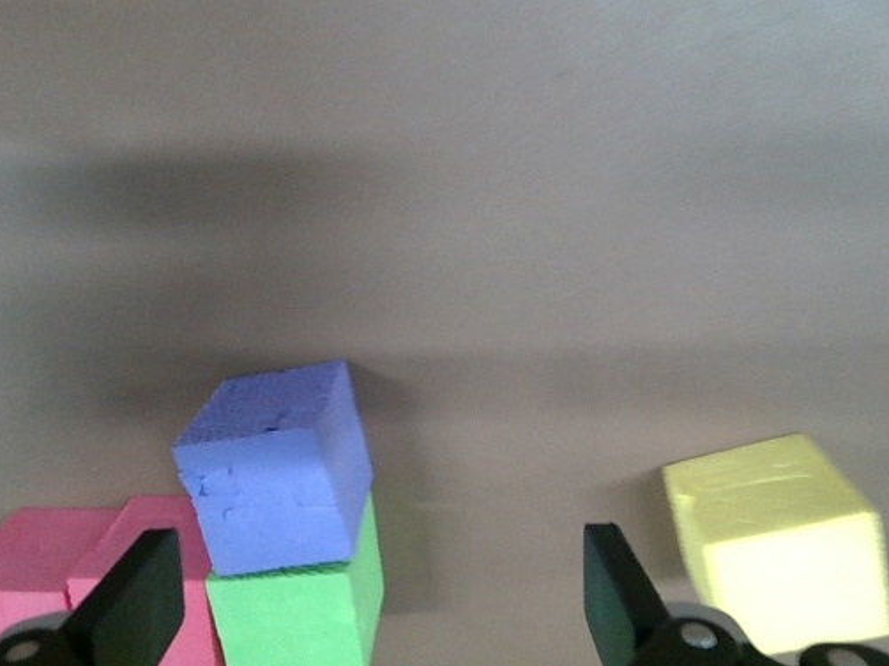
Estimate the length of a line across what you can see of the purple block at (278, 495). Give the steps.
Real span: about 8.4 cm
Endpoints: (257, 374), (291, 565)
Span in pixels = sqrt((291 - 257)^2 + (565 - 374)^2) = 194 px
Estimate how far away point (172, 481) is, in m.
0.34
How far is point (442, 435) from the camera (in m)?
0.32
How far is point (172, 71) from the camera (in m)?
0.28
